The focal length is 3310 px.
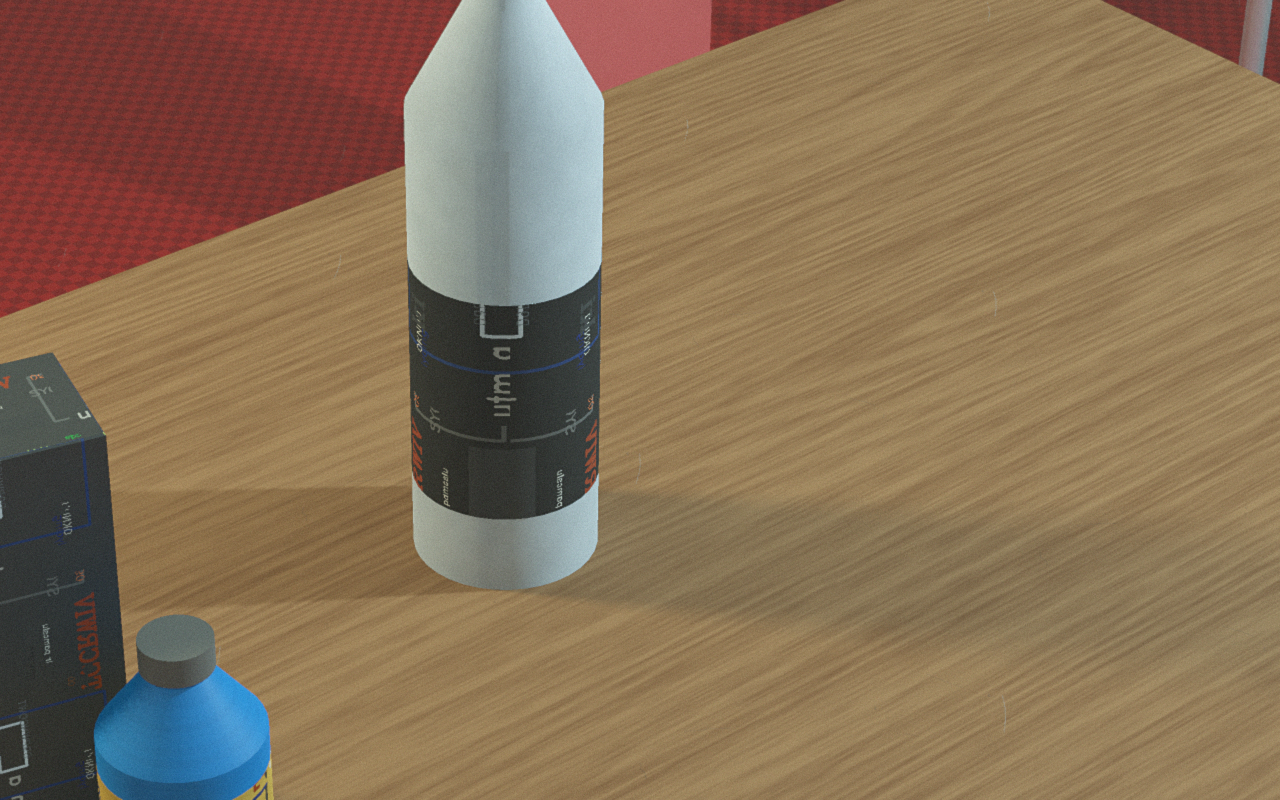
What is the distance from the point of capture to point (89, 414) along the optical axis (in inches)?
50.66

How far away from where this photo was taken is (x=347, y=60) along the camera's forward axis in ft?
11.173

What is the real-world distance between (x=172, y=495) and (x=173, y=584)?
74 mm

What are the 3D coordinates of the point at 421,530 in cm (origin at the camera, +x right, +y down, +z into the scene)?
(-10.3, 6.1, 155.4)

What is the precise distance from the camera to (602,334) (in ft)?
5.696

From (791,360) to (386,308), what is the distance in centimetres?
21.8

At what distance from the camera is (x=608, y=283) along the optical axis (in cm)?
178.0

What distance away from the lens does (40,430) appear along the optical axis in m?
1.277

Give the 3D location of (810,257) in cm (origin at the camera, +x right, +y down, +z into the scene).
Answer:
(9.3, -7.8, 180.7)

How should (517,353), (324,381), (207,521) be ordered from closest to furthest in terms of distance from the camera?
(517,353) < (207,521) < (324,381)

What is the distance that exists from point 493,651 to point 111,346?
0.330 m

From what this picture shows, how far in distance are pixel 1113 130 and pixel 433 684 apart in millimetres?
653

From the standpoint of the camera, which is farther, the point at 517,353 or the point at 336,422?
the point at 336,422

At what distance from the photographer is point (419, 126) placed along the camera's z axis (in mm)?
1433

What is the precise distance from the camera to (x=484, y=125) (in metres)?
1.417

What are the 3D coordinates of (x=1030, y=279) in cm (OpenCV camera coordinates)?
(21.2, -6.5, 179.2)

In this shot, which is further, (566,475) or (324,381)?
(324,381)

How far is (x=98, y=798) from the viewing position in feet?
4.478

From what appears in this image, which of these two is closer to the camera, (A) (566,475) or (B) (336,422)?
(A) (566,475)

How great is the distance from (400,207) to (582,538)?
0.356m

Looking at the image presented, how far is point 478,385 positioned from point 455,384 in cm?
1.2

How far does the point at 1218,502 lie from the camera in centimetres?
161.6

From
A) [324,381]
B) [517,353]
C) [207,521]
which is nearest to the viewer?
[517,353]
